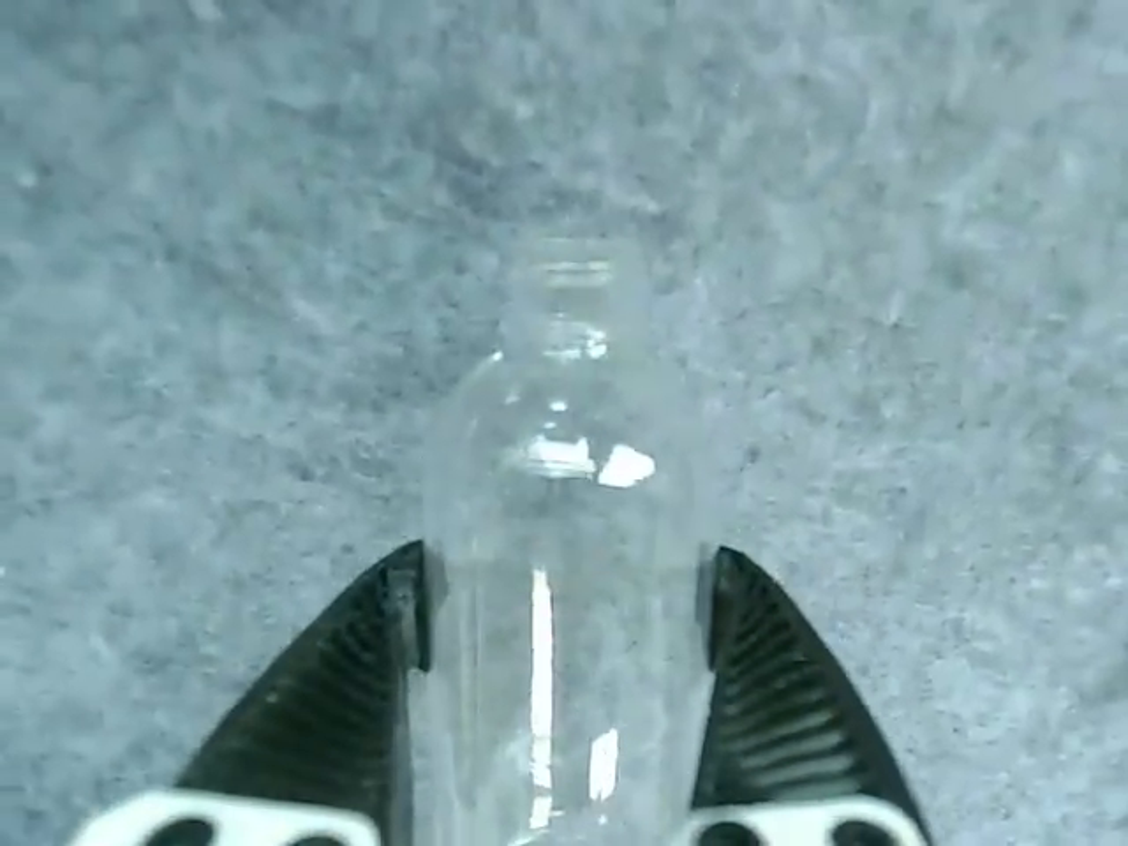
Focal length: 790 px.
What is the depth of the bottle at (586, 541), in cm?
13.9
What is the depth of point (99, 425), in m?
0.14
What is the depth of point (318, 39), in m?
0.12
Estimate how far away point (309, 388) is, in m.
0.14
